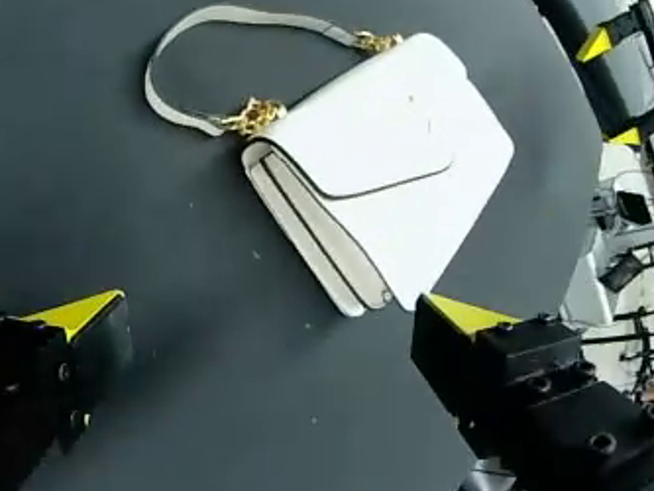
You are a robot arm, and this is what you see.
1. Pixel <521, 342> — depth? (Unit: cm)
8.0 cm
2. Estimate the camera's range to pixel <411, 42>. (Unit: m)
0.297 m
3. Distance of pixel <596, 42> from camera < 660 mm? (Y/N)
Y
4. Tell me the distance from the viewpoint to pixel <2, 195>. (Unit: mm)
173 mm
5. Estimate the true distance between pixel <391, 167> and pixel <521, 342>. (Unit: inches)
7.3 in
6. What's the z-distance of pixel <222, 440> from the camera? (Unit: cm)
22.7 cm
